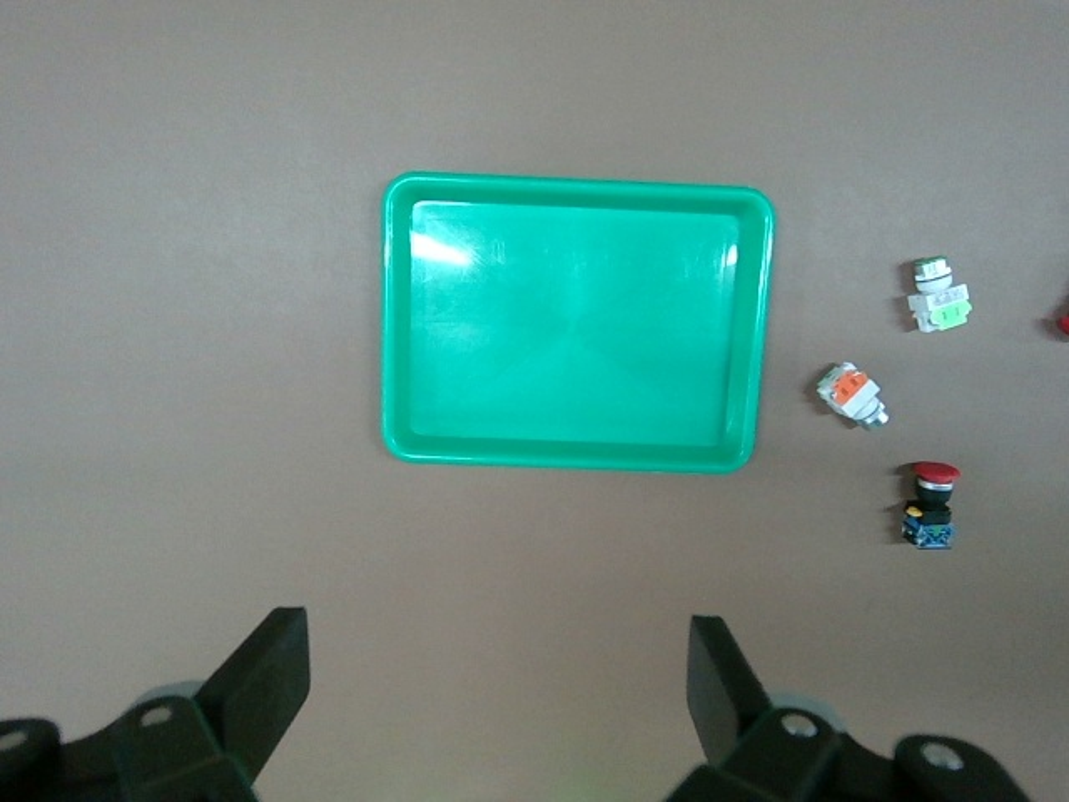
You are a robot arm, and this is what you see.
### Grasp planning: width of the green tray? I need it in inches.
13.2 in

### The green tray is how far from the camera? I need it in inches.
23.4 in

